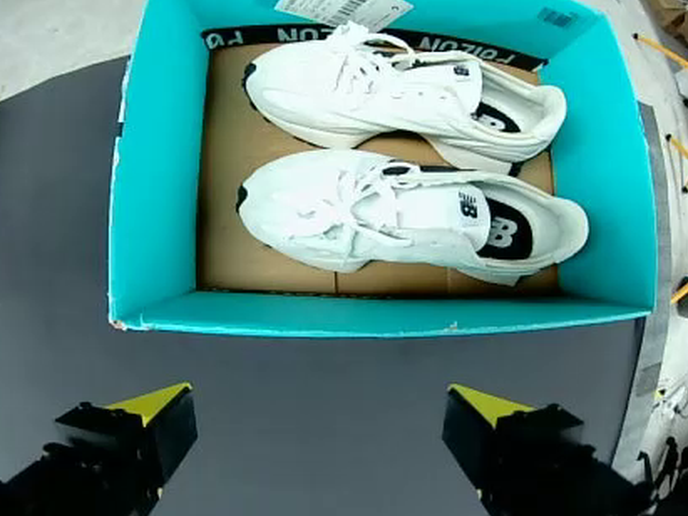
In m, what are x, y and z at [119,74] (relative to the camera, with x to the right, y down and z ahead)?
(-0.274, -0.231, 0.327)

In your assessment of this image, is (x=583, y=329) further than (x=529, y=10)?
Yes

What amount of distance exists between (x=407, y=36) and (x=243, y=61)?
17.8cm

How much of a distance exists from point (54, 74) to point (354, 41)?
427 millimetres

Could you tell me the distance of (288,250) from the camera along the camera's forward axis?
295 millimetres

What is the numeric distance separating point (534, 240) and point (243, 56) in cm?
35.5

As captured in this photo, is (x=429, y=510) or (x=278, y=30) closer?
(x=278, y=30)

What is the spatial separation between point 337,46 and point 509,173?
213 millimetres

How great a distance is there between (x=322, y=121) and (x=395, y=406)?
0.290 meters

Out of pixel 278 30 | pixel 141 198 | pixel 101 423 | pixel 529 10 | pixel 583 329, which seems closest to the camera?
pixel 101 423

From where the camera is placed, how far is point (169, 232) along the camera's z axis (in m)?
0.260

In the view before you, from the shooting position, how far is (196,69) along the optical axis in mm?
289

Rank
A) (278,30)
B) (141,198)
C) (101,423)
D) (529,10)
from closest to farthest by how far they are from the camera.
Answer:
(101,423), (141,198), (529,10), (278,30)

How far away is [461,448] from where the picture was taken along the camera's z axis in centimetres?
9.7

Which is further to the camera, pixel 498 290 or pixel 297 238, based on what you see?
pixel 498 290

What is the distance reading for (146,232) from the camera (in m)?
0.219

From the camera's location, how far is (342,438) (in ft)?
1.125

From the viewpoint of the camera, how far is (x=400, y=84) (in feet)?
0.804

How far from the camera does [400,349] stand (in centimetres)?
34.7

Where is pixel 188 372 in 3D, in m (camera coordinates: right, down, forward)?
(-0.164, 0.122, 0.333)

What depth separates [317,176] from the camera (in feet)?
0.887

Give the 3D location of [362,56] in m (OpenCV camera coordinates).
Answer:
(0.017, -0.165, 0.254)

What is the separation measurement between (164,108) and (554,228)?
13.31 inches
